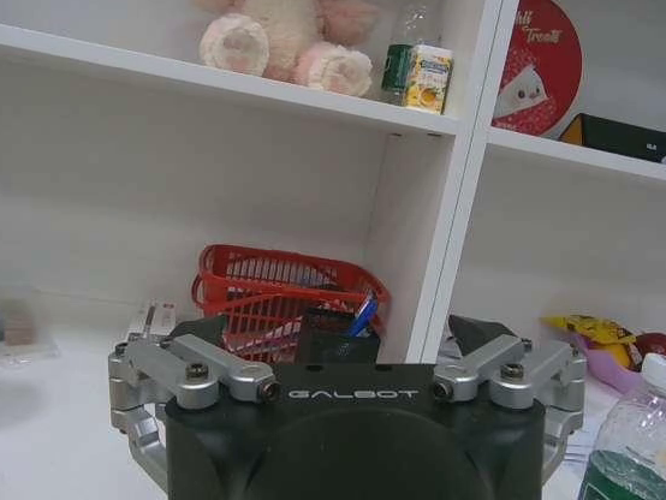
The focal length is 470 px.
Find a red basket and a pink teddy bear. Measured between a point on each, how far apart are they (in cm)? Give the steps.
Red basket: at (265, 289), depth ~ 55.7 cm
Pink teddy bear: at (284, 30), depth ~ 56.1 cm
Offset in the image plane ~ 30.9 cm
Depth offset = 56.1 - 55.7 = 0.4 cm
Distance = sqrt(offset in the image plane**2 + depth offset**2) = sqrt(30.9**2 + 0.4**2) = 30.9 cm
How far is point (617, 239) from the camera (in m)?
0.848
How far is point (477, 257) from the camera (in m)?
0.810
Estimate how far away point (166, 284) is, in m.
0.728
